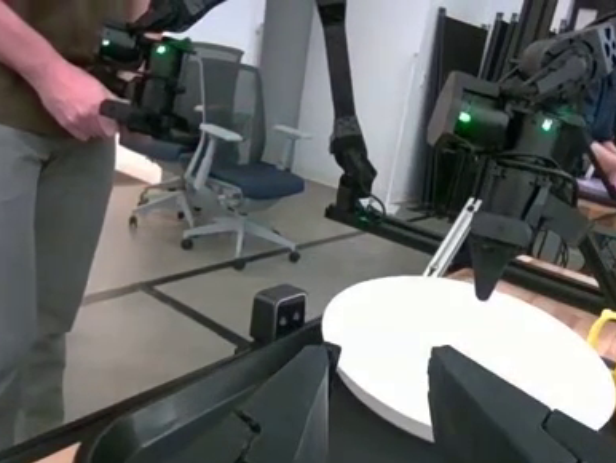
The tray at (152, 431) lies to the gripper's left.
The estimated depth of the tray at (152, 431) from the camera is 13.2 inches.
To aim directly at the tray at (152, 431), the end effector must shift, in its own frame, down.
